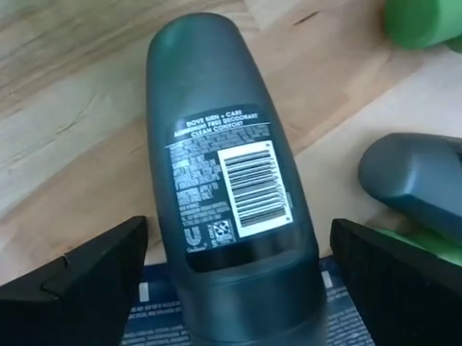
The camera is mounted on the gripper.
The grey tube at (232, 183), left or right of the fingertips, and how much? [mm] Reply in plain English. 5 millimetres left, more or less.
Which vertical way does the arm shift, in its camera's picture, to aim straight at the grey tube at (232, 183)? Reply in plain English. In the picture, up.
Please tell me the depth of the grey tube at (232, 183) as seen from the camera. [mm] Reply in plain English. It's roughly 77 millimetres from the lens.
